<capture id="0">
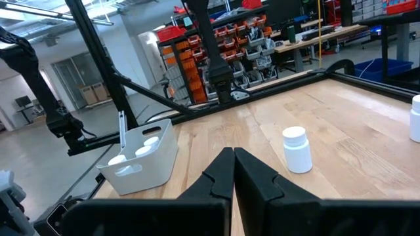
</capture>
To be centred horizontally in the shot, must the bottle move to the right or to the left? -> Left.
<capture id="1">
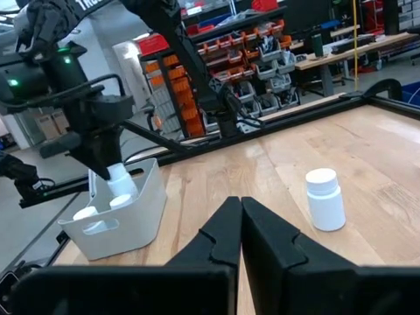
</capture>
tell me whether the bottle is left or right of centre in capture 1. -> Right.
